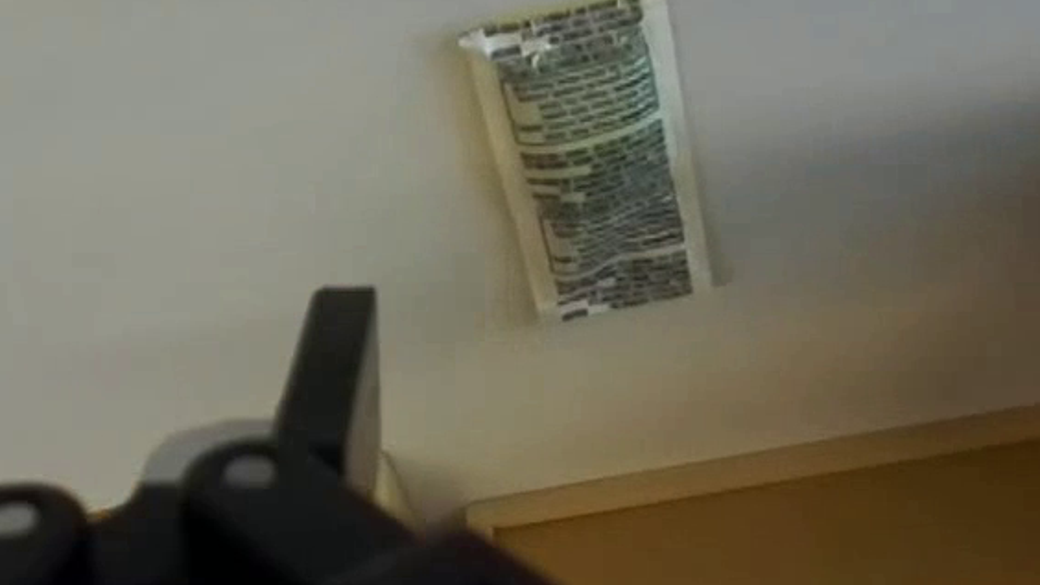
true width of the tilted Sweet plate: tilted Sweet plate not visible
the white sachet span across: 3.6 centimetres
